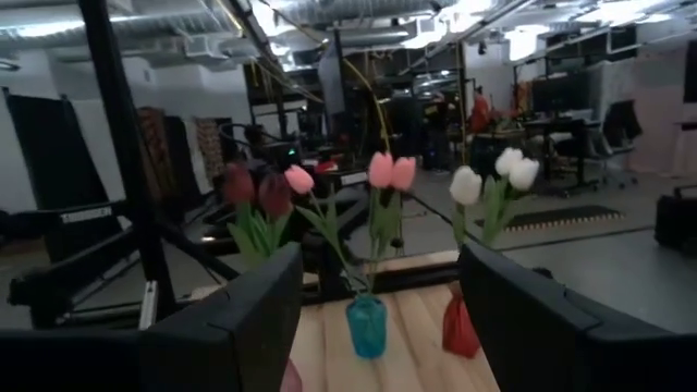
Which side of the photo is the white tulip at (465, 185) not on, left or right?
left

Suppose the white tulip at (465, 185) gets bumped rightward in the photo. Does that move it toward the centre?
no

